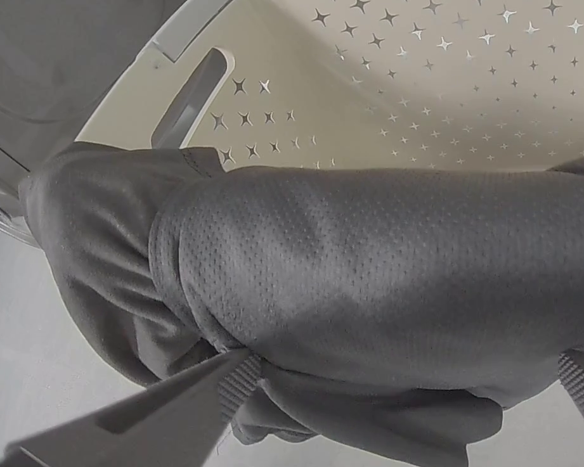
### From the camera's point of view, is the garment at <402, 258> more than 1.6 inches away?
yep

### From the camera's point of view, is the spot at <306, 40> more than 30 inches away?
nope

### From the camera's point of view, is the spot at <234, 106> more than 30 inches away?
nope

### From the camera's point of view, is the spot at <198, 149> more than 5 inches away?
yep

